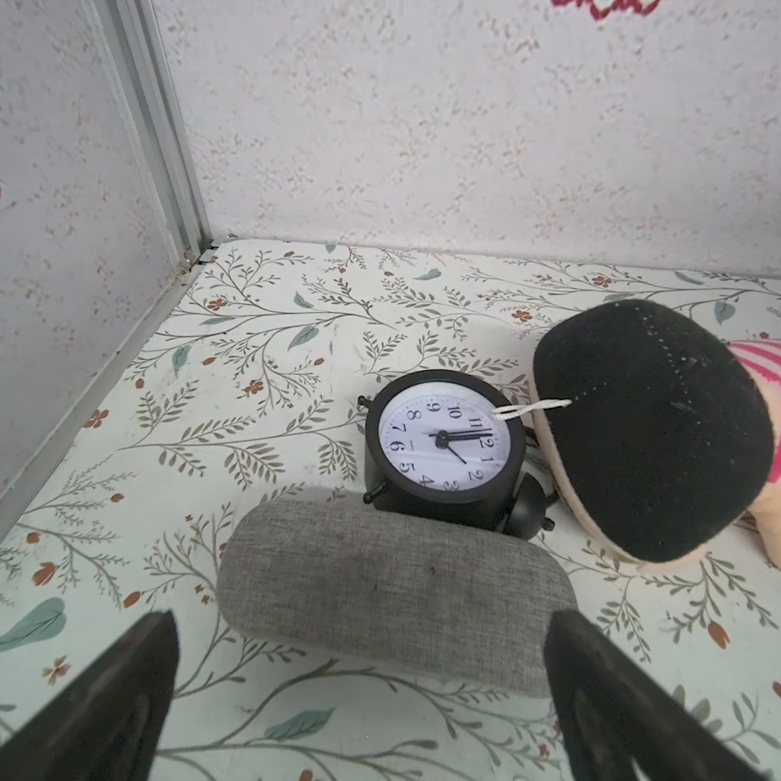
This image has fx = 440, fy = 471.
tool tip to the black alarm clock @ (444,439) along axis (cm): 13.4
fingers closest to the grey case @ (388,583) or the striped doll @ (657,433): grey case
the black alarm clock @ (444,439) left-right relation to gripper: right
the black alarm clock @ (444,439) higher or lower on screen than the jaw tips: higher
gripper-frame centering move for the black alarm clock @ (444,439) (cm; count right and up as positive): (3.8, -4.1)
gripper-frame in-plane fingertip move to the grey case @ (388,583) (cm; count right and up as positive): (0.7, -6.6)
